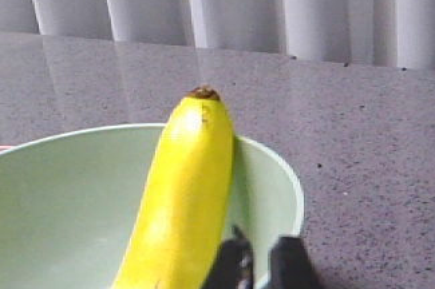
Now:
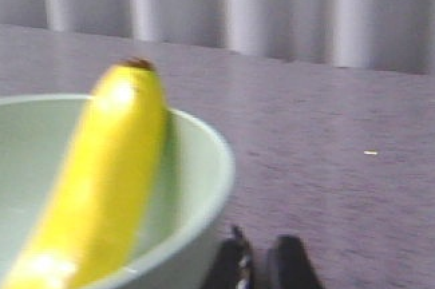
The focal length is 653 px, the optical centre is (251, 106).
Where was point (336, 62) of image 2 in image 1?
[396, 63]
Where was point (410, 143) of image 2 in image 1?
out of view
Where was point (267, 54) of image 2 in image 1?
[324, 56]
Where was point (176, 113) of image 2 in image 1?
[243, 139]
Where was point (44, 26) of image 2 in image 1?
[107, 36]
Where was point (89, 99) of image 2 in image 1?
[159, 127]
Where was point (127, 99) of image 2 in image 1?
[197, 131]
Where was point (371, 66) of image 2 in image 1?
[432, 66]
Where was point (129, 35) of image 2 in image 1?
[187, 43]
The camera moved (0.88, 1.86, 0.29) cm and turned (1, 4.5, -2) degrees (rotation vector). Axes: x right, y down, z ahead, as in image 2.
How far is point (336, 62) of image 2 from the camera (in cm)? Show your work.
Match in image 1: (396, 63)
Lens distortion: small
With the camera's turn undone = (396, 63) rotated by (-1, -4.5, 2) degrees = (344, 79)
Disparity in y = 79 − 62 = 17 px
Pixels from centre = 79 − 106 = -27 px
Depth = (focal length × move down − pixels from centre × move ahead) ÷ disparity = (653 × 1.86 − (-27) × 0.29) ÷ 17 = (1214.58 − (-7.83)) ÷ 17 = 1222.41 ÷ 17 = 71.9 cm
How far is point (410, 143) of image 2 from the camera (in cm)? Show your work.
Match in image 1: out of view, so can't triangulate
Estimated depth ≈ 51.6 cm
